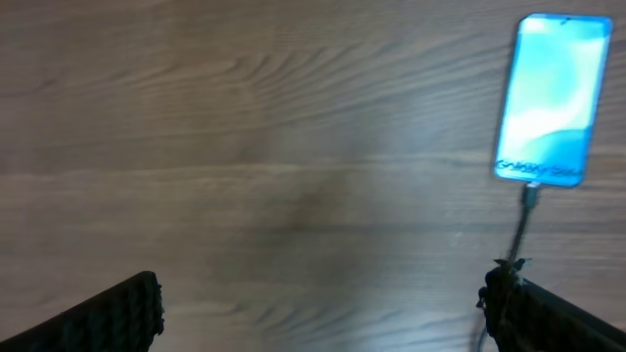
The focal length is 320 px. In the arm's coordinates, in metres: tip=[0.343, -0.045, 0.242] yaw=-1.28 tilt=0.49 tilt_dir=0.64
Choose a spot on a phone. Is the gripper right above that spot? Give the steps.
Phone: at (561, 45)
Going straight down, the gripper lands at: (354, 210)
Gap right in the picture ≈ 0.192 m
Gap up in the picture ≈ 0.161 m
Picture right, in the arm's axes = (cos(yaw), sin(yaw)) = (cos(-1.28), sin(-1.28)) = (0.287, -0.958)
Picture up, in the arm's axes = (-sin(yaw), cos(yaw)) = (0.958, 0.287)
Move = gap right · picture right + gap up · picture up = 0.192 · (0.287, -0.958) + 0.161 · (0.958, 0.287) = (0.209, -0.138) m
Goal = tip + move = (0.343, -0.045) + (0.209, -0.138) = (0.552, -0.183) m
Distance to move = √(0.209² + (-0.138)²) = 0.250 m
Lined up (within 0.02 m)? 0.250 ≥ 0.02, so no
